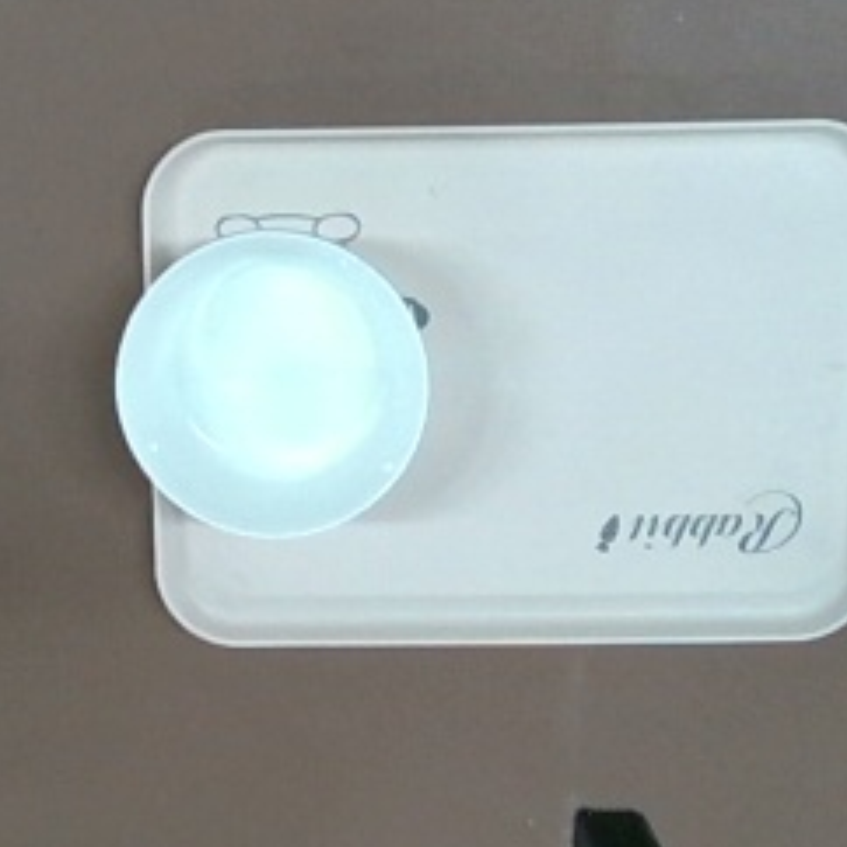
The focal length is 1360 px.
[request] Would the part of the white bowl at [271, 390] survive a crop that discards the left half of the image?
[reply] No
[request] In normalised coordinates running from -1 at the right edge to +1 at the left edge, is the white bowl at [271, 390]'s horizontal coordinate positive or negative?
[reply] Positive
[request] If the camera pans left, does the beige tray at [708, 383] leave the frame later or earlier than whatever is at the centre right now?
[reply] Earlier
